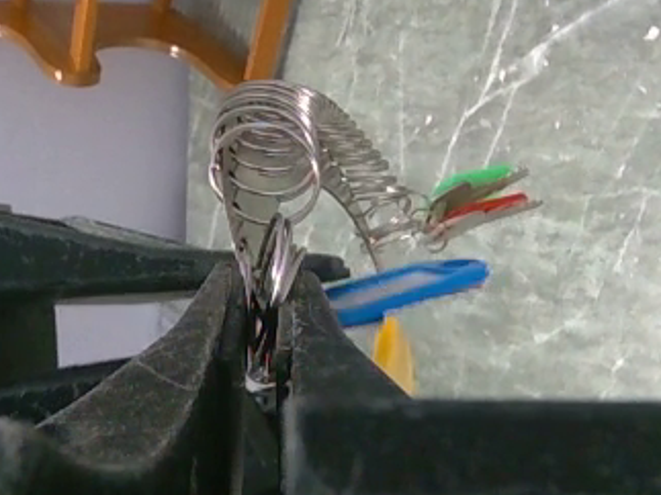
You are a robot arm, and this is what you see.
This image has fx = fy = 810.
1. If you stretched a string from point [170, 465] straight to point [144, 313], how long would it be? Roughly is fine.
836 millimetres
2. How far does point [144, 313] lie from the point of view of this shot? Roughly is fine.
878 millimetres
3. Which is further into the scene, point [275, 68] or point [518, 338]?
point [275, 68]
4. Going by depth from the camera, is point [170, 465] the nearer one relative to point [531, 78]? Write 1 for yes and 0 for no.
1
